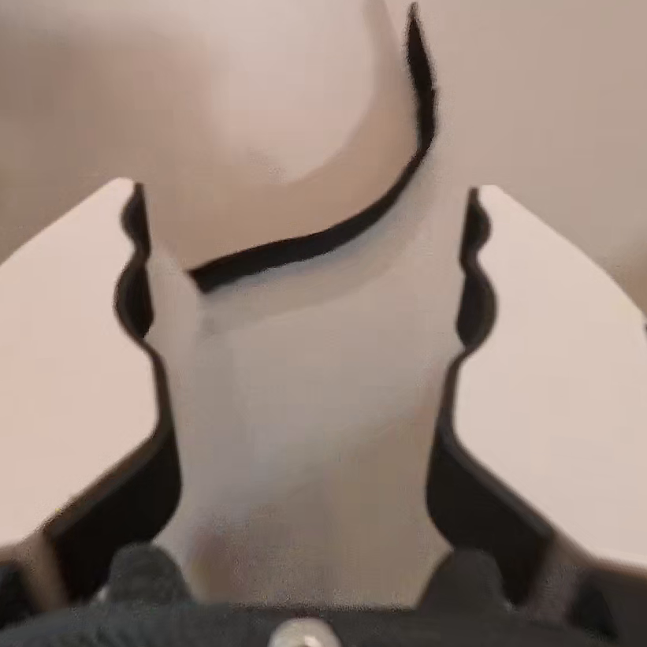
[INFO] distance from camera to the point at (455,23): 24 centimetres
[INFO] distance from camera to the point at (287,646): 6 centimetres
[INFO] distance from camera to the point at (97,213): 11 centimetres
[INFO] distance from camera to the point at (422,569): 21 centimetres
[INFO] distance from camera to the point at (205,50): 23 centimetres
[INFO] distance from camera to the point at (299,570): 21 centimetres
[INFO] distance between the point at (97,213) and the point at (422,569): 16 centimetres
